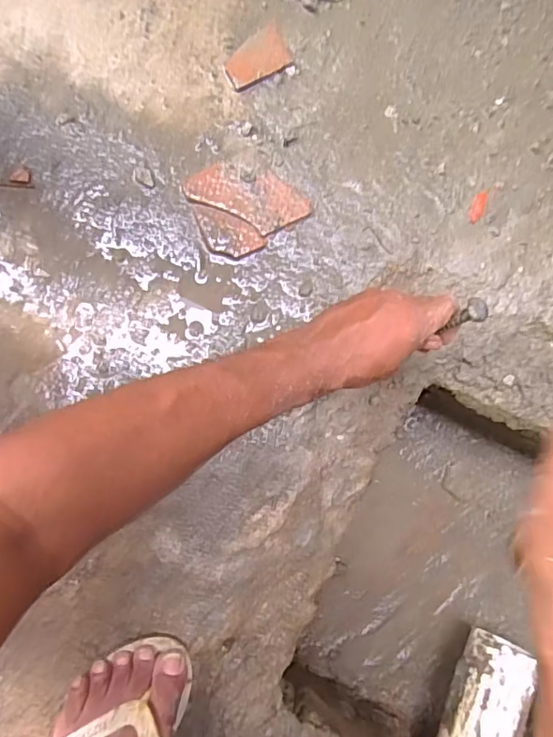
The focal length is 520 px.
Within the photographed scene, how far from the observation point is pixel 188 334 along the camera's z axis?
0.54m

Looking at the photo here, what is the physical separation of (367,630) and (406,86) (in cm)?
70.7

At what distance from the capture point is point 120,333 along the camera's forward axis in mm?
529

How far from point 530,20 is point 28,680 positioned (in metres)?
0.87

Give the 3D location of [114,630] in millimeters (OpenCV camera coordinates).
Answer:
(-157, 255, 510)

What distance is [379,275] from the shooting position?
0.56m

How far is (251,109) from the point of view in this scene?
565 millimetres

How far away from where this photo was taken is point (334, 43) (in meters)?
0.58

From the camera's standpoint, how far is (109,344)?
20.76 inches

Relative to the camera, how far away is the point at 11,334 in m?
0.52

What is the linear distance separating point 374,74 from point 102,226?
340 mm

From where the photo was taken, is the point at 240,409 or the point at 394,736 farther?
the point at 394,736

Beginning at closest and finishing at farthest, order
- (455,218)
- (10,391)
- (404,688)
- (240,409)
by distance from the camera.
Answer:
(240,409), (10,391), (455,218), (404,688)

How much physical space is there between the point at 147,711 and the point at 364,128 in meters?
0.61

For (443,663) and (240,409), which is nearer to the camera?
(240,409)

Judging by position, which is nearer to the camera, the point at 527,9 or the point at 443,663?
the point at 527,9

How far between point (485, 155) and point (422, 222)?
0.11m

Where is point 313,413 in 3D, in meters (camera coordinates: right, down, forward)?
(0.038, 0.046, 0.541)

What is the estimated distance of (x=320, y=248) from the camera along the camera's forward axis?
1.830 ft

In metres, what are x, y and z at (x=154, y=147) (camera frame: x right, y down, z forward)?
(-0.129, -0.232, 0.551)

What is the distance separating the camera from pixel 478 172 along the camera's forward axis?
1.894ft

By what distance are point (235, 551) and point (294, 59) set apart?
1.723 feet

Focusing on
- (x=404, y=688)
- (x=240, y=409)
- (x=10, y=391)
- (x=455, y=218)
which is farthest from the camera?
(x=404, y=688)
